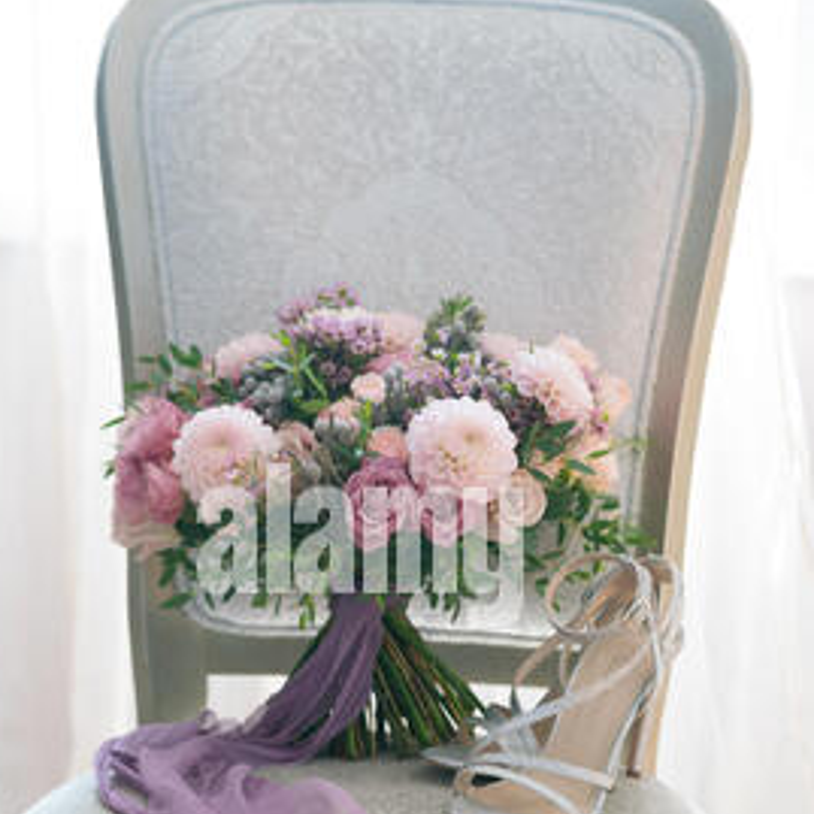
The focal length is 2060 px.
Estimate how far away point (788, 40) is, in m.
1.68
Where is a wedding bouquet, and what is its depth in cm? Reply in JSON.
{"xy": [370, 479], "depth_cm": 121.7}
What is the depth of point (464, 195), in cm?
150.4
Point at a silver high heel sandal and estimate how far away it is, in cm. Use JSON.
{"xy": [579, 712], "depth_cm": 133.4}
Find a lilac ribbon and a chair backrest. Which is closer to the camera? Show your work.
Lilac ribbon: pixel (270, 809), depth: about 119.6 cm
Chair backrest: pixel (422, 177), depth: about 150.6 cm
Comparison: 119.6 < 150.6
Answer: lilac ribbon
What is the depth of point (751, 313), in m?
1.72
